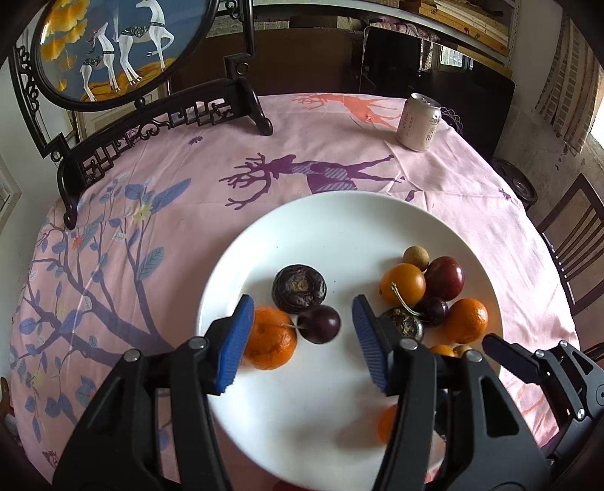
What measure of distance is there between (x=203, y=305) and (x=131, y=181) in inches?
10.56

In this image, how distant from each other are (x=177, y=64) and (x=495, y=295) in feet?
1.628

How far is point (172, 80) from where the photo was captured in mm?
740

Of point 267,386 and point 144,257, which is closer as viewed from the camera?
point 267,386

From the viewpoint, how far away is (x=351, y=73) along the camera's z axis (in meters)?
0.809

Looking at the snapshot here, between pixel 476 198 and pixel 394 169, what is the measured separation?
13.6cm

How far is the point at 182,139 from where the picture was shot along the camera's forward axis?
34.5 cm

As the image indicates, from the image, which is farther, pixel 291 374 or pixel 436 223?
pixel 436 223

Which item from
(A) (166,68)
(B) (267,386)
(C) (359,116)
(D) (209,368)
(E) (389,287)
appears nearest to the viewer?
(D) (209,368)

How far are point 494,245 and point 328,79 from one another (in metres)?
0.939

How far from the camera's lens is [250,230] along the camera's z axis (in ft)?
0.617

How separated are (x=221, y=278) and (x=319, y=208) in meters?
0.107

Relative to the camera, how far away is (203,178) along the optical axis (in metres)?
0.276

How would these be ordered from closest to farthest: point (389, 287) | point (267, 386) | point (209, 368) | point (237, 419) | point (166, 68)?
point (209, 368)
point (237, 419)
point (267, 386)
point (389, 287)
point (166, 68)

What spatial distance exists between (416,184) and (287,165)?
0.174 metres

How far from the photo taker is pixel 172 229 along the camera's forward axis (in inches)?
8.94

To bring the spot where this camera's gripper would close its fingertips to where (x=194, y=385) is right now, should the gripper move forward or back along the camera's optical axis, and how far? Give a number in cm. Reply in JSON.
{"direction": "back", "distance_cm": 7.6}

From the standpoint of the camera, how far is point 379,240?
21.7cm

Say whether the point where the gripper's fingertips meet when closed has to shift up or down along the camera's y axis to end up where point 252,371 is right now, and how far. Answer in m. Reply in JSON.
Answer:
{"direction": "down", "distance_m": 0.061}

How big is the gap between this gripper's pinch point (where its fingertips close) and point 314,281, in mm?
43

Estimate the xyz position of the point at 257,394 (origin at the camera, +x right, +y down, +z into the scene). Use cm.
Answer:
(-3.2, 11.0, 13.6)

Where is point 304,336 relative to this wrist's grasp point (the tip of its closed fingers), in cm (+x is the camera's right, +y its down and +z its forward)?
(0.2, 3.0, 1.5)

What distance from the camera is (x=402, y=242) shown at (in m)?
0.215

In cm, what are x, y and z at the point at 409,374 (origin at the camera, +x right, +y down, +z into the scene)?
(3.5, 4.4, 6.0)

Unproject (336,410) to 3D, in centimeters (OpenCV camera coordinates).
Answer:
(2.5, 12.4, 13.5)

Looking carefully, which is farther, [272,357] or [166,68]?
[166,68]

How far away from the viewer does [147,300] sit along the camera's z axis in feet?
0.595
